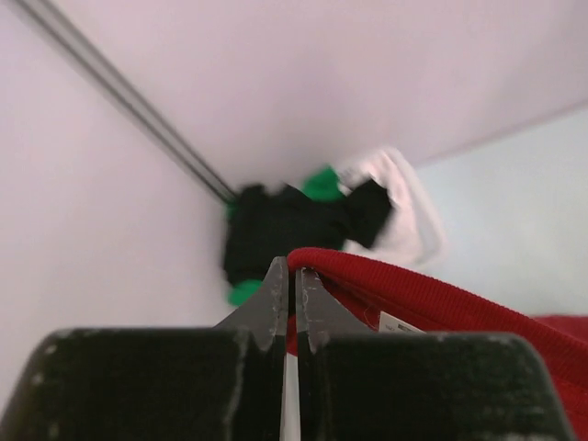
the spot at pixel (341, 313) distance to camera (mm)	86
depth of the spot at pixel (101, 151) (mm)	435
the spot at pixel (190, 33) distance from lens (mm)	442
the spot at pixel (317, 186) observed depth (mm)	644
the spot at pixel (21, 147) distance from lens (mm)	333
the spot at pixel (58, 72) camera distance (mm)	408
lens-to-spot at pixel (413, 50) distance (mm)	511
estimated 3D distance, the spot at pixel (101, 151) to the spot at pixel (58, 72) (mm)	98
